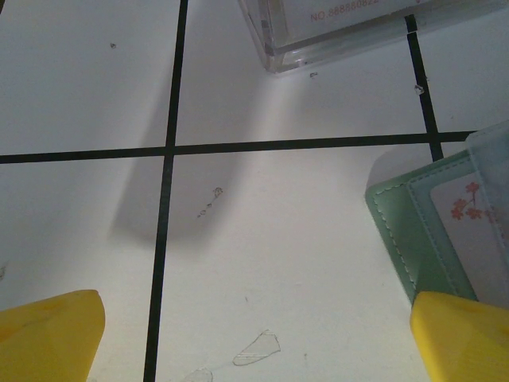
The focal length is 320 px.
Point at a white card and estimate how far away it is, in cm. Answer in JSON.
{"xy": [458, 200], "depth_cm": 10.1}
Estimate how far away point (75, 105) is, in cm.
13.7
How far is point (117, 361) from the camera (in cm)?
10.1
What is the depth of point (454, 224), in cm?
9.9
